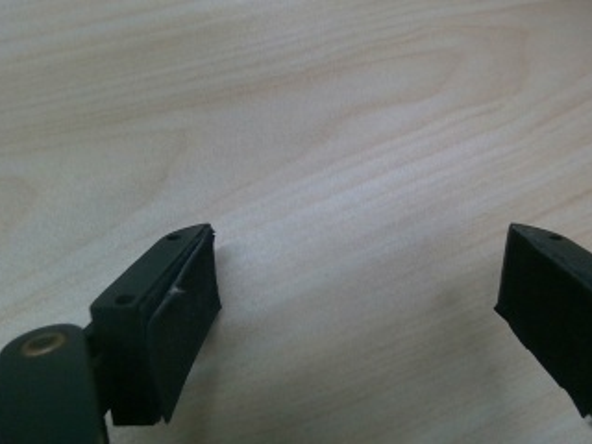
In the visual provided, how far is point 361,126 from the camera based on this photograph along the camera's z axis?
12.6cm

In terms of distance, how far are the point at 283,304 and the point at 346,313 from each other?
1.7 cm

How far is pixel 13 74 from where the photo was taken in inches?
4.77

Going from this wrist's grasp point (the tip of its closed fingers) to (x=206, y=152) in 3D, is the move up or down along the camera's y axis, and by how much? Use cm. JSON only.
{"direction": "up", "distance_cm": 2.8}

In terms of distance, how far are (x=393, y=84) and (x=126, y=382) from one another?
11.3 cm

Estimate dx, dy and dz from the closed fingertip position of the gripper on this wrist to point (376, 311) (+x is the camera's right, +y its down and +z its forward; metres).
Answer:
(0.006, 0.017, -0.003)

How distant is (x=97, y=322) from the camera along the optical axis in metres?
0.065

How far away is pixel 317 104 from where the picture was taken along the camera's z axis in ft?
0.415

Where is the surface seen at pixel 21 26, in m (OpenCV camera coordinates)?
(-0.083, -0.059, 0.126)

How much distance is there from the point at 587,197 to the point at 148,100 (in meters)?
0.142

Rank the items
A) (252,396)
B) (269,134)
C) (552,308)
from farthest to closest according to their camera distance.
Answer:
(269,134)
(252,396)
(552,308)

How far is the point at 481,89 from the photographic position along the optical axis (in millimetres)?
133

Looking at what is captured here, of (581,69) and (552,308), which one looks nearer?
(552,308)

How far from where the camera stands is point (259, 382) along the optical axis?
0.338 ft

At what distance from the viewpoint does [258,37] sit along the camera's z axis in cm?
13.2

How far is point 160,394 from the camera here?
67 millimetres

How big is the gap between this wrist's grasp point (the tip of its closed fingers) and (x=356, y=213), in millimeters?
11

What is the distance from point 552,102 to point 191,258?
0.132 m

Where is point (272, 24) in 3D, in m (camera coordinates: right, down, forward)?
(-0.007, -0.065, 0.134)

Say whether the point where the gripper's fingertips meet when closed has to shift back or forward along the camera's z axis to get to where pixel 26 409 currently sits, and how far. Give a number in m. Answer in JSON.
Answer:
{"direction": "back", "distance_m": 0.060}

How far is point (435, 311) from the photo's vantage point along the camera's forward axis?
4.37 inches

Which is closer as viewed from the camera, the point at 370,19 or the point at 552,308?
the point at 552,308

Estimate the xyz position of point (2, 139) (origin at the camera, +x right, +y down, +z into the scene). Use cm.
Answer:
(-8.1, -2.3, 11.6)

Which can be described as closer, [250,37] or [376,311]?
[376,311]

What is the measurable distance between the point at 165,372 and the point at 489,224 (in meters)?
0.099

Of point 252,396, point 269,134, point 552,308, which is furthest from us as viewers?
point 269,134

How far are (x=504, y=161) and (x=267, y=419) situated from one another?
0.105 meters
